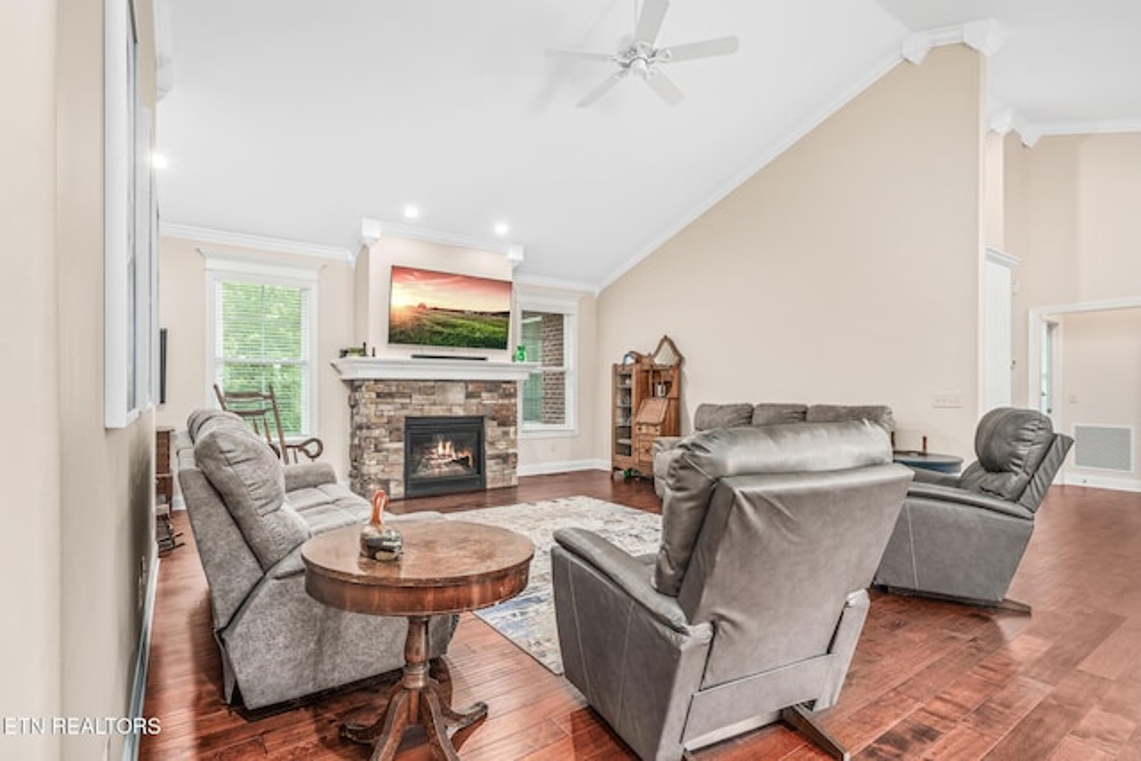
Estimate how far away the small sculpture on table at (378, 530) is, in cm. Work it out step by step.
Opposite edges: (381, 489), (381, 561)
True size ≈ 22.2 cm
Size in the image = 561 - 489 = 72 px
Focal length ≈ 580 px
Distance = focal length · true size / size in the image = 580 · 22.2 / 72 = 178.8 cm
